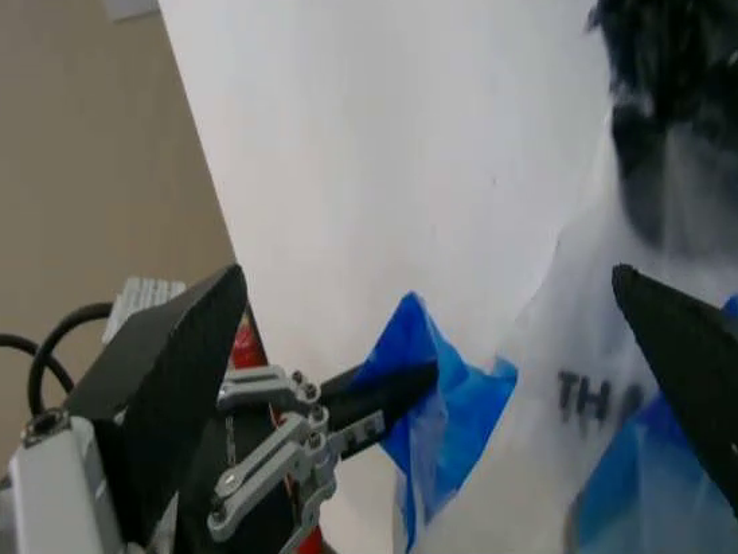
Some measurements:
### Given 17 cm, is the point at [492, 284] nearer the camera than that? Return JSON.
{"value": false}

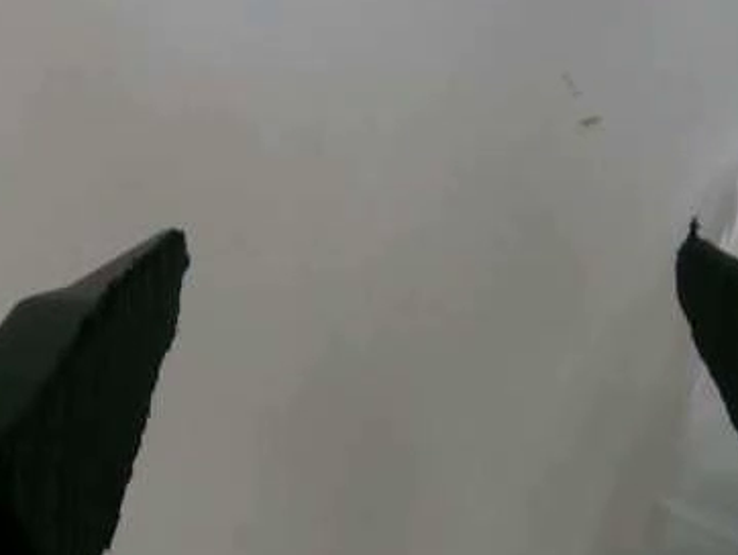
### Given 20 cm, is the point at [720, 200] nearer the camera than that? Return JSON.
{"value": false}

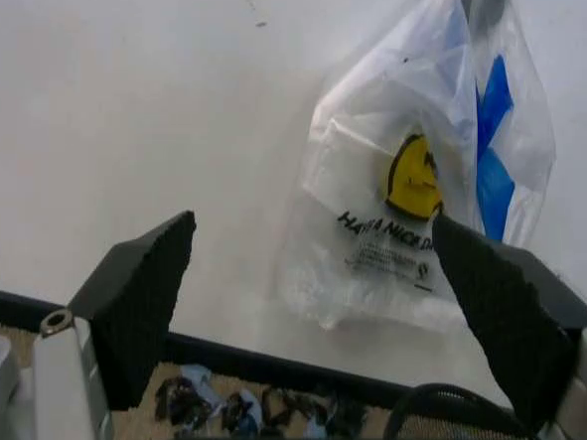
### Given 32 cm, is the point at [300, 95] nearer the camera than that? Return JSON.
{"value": false}

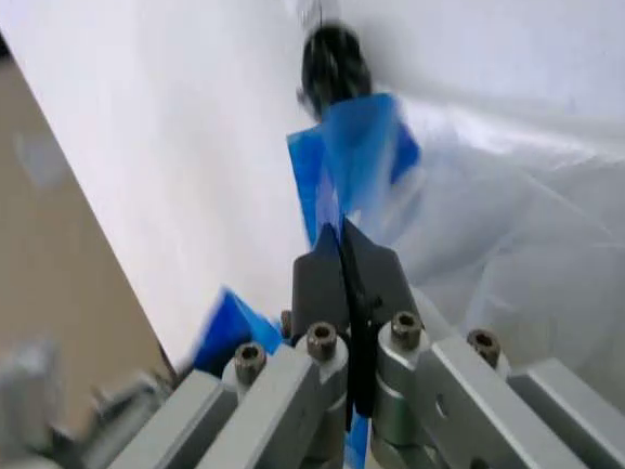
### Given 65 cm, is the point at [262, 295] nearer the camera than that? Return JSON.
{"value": true}

